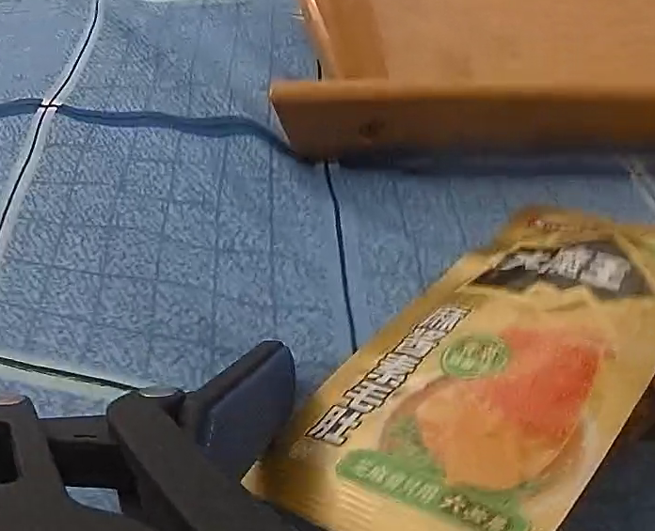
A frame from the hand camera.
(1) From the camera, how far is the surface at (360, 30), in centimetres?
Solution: Roughly 26.0 centimetres.
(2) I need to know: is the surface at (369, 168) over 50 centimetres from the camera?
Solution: No.
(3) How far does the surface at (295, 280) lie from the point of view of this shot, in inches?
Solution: Roughly 7.3 inches.
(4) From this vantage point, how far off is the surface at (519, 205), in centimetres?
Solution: Roughly 21.1 centimetres.
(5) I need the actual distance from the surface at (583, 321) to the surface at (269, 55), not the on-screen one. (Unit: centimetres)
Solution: Roughly 16.8 centimetres.
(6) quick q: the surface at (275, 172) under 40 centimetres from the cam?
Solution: Yes.
